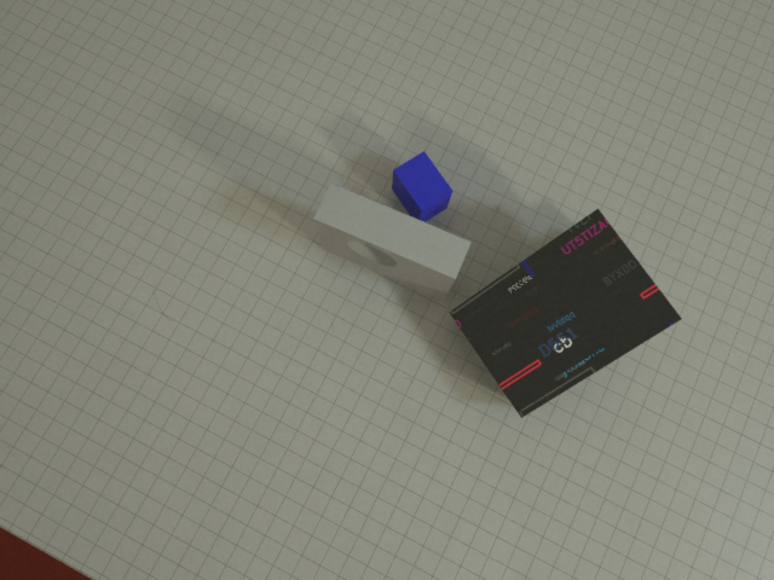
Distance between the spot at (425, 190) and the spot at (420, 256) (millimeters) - 60 millimeters
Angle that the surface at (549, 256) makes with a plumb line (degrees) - 67 degrees
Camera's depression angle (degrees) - 78 degrees
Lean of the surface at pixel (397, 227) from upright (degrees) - 90 degrees
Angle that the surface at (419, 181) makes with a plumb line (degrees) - 90 degrees
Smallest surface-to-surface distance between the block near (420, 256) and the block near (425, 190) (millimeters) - 17 millimeters
